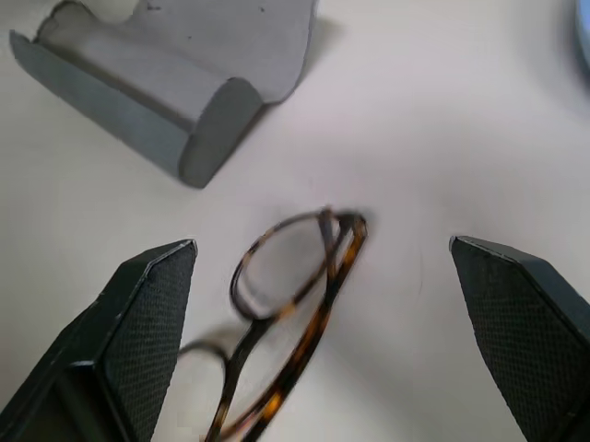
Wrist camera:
Q: Give the depth of the point at [150, 352] relative to the camera. Use centimetres. Round it. Answer in a sentence.
A: From the lens, the point at [150, 352] is about 7 centimetres away.
Q: Is the separation between the point at [16, 33] and the camera under 15 centimetres?
A: no
Q: Am I right that the point at [459, 274] is closer to the camera than the point at [230, 368], or not?
A: yes
Q: The point at [166, 164] or the point at [44, 84], which one's closer? Answer in a sentence.
A: Comparing the point at [44, 84] with the point at [166, 164], the nearer to the camera is the point at [166, 164].
